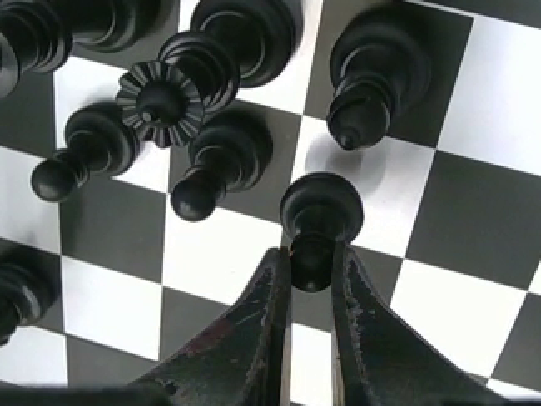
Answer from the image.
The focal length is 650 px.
Say how far the black pawn at <320, 207> is from point <483, 118>. In cm, please. Round it. Digits only.
5

Relative to the camera, is the black pawn at <320, 207> farther off than point <352, 125>? Write 1 for yes and 0 for no.
1

Depth of point <483, 118> from the viewer? In cm, please. Round it. Digits only.
16

Checking: how far is point <237, 27> from my camera right now? In cm, please. Round it. Digits only.
15

What depth would a depth sensor at the camera report for point <500, 108>? In cm, please. Round it. Digits only.
15

Can you tell me which is farther away, point <368, 173> or point <7, 283>?
point <7, 283>

How far is it from point <237, 27> over to point <195, 84>? In cm, please. Round it. Digits only.
3

